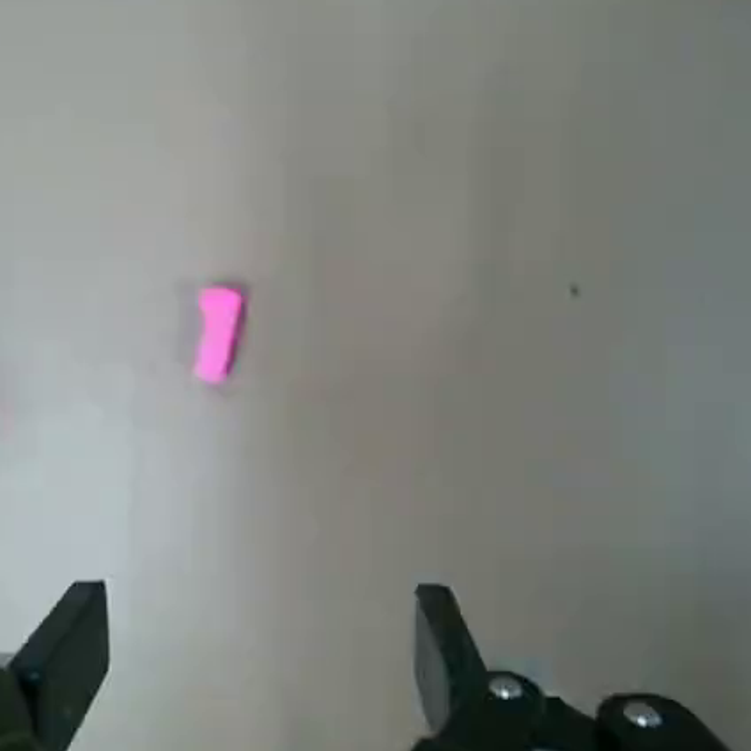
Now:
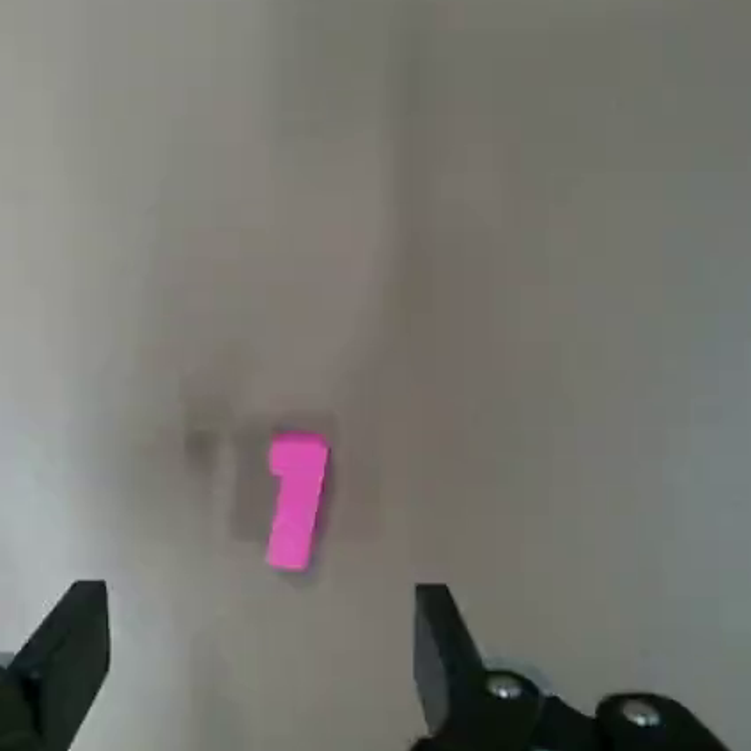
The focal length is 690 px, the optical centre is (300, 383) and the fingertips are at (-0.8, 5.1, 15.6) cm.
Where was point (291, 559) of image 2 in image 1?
[211, 372]
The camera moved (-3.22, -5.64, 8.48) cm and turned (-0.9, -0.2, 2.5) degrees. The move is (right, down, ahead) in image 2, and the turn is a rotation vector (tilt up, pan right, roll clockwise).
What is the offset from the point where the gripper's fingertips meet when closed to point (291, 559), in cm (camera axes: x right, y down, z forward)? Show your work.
Same point in image 1: (211, 372)
Lens distortion: small
With the camera's turn undone = (211, 372) rotated by (0.9, 0.2, -2.5) degrees = (213, 365)
Parallax in y = 365 - 559 = -194 px
Pixels from centre = 365 - 383 = -18 px
Depth = (focal length × move down - pixels from centre × move ahead) / parallax = (690 × (-5.64) - (-18) × 8.48) / (-194) = (-3891.6 - (-152.64)) / (-194) = -3738.96 / (-194) = 19.3 cm
Right of the camera = (x - centre x) × depth / focal length = (291 - 300) × 19.3 / 690 = -0.3 cm
Down from the camera = (y - centre y) × depth / focal length = (559 - 383) × 19.3 / 690 = 4.9 cm
From the fingertips = (right, down, depth) - fingertips = (-0.3, 4.9, 19.3) - (-0.8, 5.1, 15.6) = (0.5, -0.2, 3.7) cm
Would closing now pinch that exact spot? no
